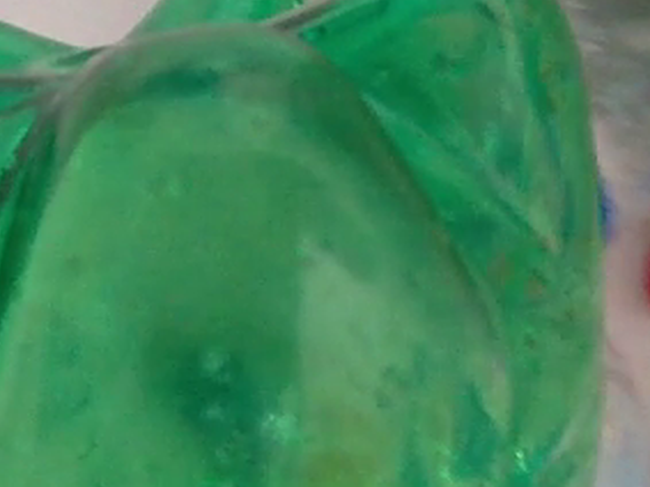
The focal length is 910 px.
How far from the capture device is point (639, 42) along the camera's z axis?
0.26 m

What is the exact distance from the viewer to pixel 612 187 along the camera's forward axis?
0.757 feet

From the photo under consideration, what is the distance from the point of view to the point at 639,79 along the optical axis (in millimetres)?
250

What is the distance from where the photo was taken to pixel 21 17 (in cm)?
21.5

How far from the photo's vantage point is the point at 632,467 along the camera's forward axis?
0.24m

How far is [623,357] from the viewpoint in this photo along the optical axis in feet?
1.02

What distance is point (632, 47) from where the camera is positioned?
0.26 m
